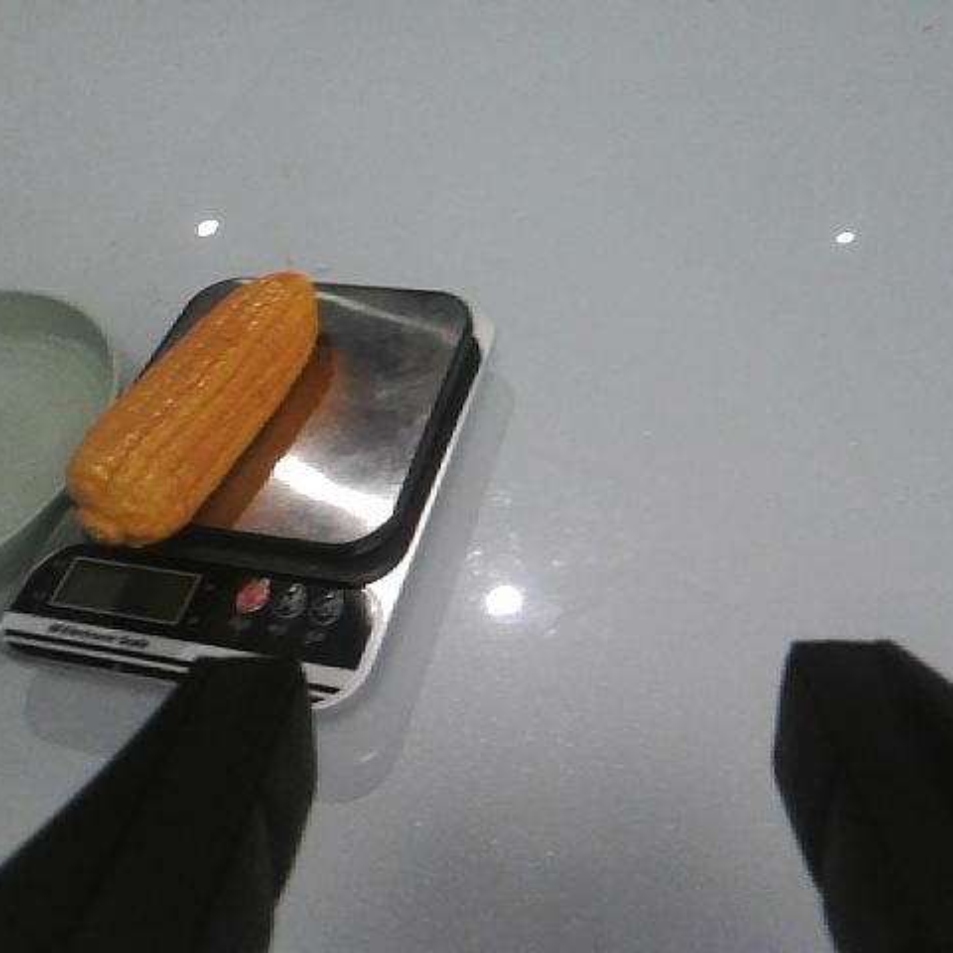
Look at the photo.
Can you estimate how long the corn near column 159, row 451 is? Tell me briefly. Along its longest axis, the corn near column 159, row 451 measures 13.2 cm.
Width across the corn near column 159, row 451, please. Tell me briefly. The width of the corn near column 159, row 451 is 4.6 cm.
